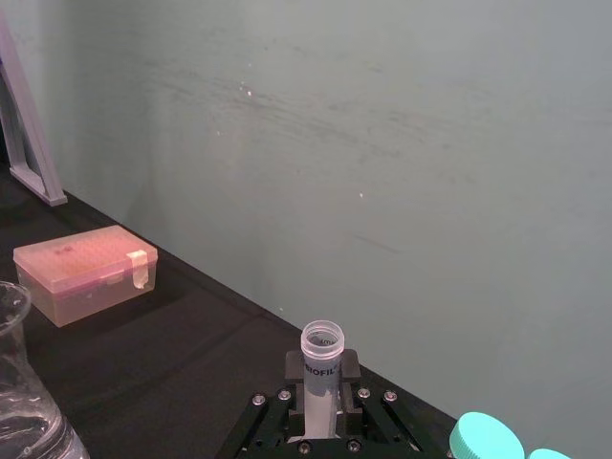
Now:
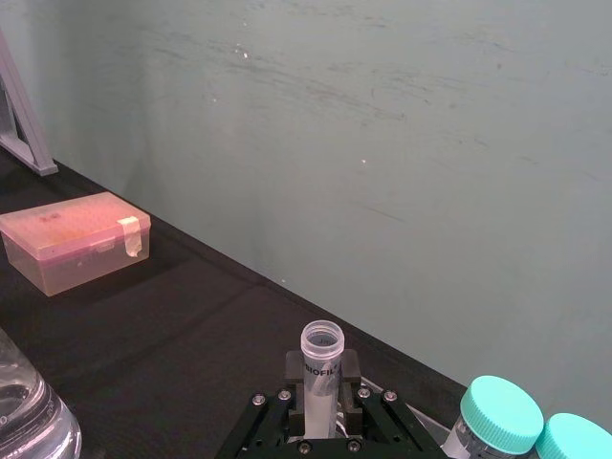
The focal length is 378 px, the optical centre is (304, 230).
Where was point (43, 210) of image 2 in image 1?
[57, 243]
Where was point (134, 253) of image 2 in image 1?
[141, 285]
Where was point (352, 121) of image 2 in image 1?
[350, 157]
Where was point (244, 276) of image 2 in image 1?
[245, 308]
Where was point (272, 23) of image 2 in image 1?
[275, 64]
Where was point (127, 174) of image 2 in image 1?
[130, 201]
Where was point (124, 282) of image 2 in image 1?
[131, 313]
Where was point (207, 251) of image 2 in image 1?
[210, 283]
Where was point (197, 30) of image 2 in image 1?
[204, 68]
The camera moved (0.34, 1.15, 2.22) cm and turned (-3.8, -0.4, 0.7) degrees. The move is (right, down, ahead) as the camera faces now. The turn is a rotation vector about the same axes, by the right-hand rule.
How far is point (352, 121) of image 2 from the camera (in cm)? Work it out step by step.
Match in image 1: (350, 157)
Lens distortion: small
Corrected for the turn = (350, 157) rotated by (3.8, 0.4, -0.7) degrees = (352, 130)
Shift in y = 130 - 121 = 9 px, too small to triangulate
Depth ≈ 70.3 cm
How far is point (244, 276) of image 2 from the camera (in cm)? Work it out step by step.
Match in image 1: (245, 308)
Lens distortion: small
Corrected for the turn = (245, 308) rotated by (3.8, 0.4, -0.7) degrees = (249, 283)
Shift in y = 283 - 276 = 7 px, too small to triangulate
Depth ≈ 43.4 cm
